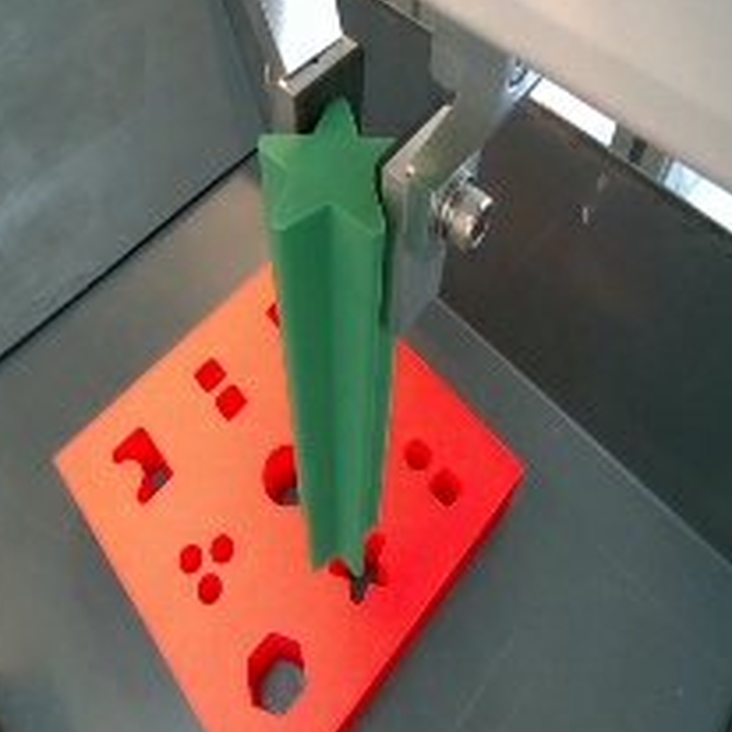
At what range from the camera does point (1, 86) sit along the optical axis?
0.43 meters

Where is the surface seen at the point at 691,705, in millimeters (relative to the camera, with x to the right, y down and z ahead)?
(211, 166, 366)

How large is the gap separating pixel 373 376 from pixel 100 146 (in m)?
0.44

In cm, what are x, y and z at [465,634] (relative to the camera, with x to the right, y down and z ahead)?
(6.7, 13.8, 37.8)

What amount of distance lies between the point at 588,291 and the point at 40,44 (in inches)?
18.29

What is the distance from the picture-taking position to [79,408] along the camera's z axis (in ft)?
1.44

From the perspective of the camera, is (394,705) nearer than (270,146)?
No

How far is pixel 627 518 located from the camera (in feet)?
1.38

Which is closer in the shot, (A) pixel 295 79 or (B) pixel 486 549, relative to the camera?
(A) pixel 295 79

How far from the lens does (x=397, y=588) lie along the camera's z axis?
0.34m

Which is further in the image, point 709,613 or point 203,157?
point 203,157

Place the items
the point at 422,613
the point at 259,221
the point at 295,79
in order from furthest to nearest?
the point at 259,221
the point at 422,613
the point at 295,79

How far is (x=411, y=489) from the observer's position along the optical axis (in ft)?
1.21

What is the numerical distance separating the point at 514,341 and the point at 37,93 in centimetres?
43.1

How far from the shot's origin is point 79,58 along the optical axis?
46.6 cm

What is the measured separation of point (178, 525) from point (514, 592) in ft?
0.77

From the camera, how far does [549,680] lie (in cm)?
36.8

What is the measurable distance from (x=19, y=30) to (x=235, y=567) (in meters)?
0.38

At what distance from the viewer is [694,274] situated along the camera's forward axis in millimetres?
351

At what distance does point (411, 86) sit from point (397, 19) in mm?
39

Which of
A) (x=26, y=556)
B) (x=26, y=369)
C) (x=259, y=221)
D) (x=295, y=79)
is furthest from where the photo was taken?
(x=259, y=221)

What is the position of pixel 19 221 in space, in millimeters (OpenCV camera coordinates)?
(-295, -93, 451)

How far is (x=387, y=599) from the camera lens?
338mm
